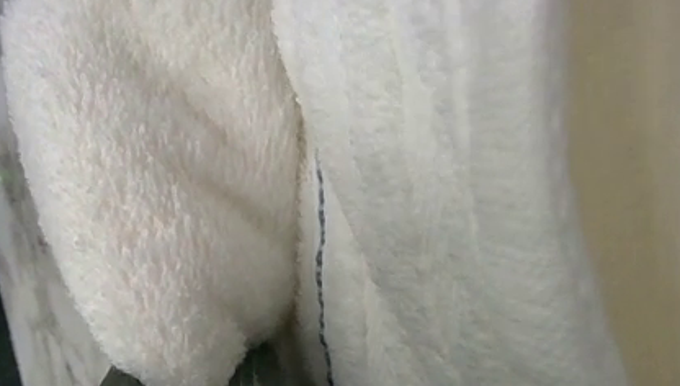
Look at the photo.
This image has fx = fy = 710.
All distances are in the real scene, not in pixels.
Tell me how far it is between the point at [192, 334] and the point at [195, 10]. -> roughly 0.053 meters
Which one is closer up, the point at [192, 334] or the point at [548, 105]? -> the point at [548, 105]
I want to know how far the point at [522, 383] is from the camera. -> roughly 0.068 meters
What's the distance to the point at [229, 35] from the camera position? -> roughly 0.119 meters
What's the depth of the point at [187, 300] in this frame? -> roughly 0.111 meters
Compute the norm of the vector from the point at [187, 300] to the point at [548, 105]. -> roughly 0.069 meters
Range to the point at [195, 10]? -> roughly 0.119 meters
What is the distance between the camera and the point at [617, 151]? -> roughly 0.065 meters
